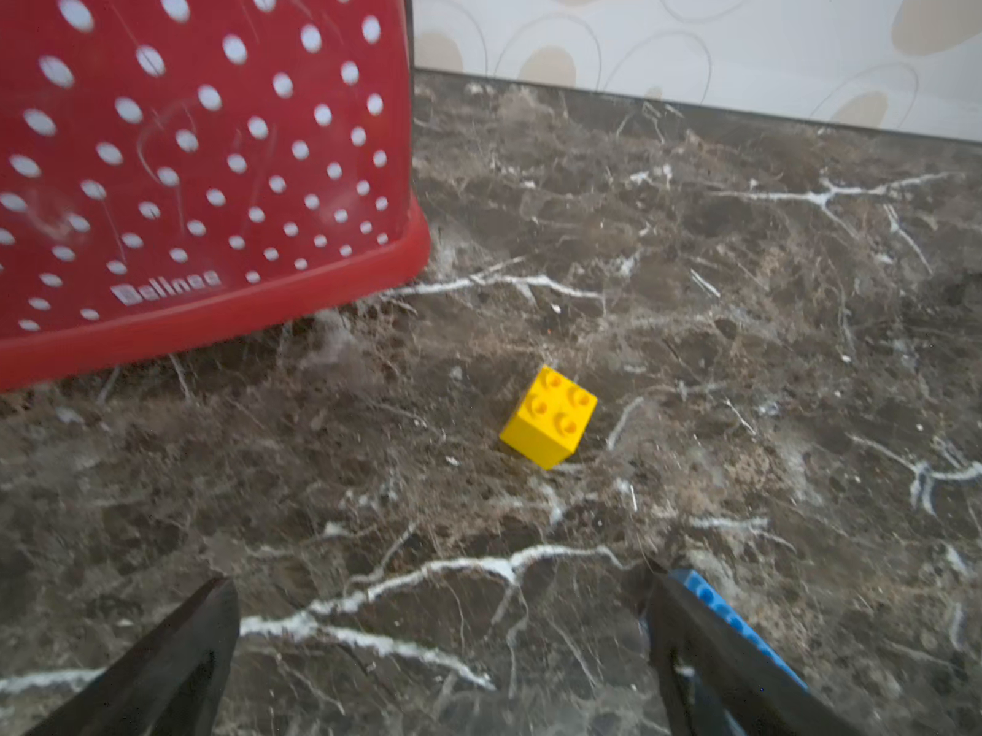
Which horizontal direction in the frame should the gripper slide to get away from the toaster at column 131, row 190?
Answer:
right
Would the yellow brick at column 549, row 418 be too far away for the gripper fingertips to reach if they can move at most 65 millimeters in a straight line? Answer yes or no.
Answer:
yes
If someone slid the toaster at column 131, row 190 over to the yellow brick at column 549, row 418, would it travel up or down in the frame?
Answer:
down
